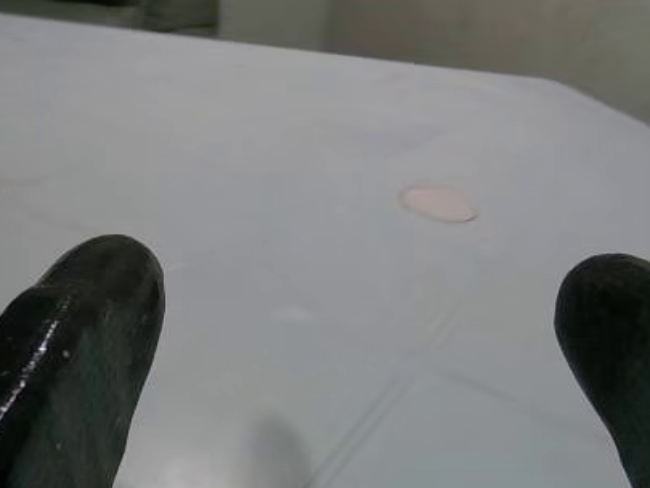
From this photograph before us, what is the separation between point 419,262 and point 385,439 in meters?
0.136

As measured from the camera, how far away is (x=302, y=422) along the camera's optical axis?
23.2 cm

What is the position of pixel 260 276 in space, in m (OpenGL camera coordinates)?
(-0.030, -0.015, -0.309)

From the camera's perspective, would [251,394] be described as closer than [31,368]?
No

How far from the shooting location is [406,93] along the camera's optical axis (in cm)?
71.8

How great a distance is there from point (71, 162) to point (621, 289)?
0.348 m

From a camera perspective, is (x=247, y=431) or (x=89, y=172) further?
(x=89, y=172)

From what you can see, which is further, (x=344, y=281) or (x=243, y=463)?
(x=344, y=281)

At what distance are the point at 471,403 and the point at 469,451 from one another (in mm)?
26

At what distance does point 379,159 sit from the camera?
47.7cm

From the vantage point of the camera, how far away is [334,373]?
10.17 inches

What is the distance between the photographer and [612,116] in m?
0.788

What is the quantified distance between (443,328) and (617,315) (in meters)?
0.213

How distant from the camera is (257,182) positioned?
0.404 m

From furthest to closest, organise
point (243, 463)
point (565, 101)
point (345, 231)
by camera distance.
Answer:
point (565, 101) → point (345, 231) → point (243, 463)

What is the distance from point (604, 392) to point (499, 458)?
0.154m

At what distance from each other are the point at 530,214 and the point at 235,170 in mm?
196

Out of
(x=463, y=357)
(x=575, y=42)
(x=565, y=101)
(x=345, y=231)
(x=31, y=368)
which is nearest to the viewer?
(x=31, y=368)

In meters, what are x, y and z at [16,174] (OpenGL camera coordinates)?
(-0.167, 0.038, -0.353)

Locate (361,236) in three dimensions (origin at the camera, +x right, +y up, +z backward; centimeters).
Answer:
(2.1, 0.4, -36.4)

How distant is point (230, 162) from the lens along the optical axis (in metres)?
0.421

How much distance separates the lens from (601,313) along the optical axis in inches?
3.64

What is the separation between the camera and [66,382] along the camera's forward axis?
6.7 cm
